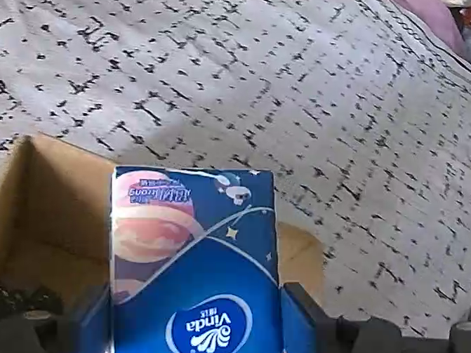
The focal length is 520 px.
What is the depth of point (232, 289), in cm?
13.6
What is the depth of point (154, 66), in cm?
41.0
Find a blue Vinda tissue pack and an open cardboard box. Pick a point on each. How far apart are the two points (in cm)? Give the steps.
Blue Vinda tissue pack: at (196, 283), depth ≈ 13.5 cm
Open cardboard box: at (36, 206), depth ≈ 25.6 cm
Gap across the image ≈ 8.2 cm
Depth gap = 25.6 - 13.5 = 12.1 cm
Straight-line distance = √(gap across the image² + depth gap²) = √(8.2² + 12.1²) = 14.6 cm
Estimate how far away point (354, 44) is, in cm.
55.0
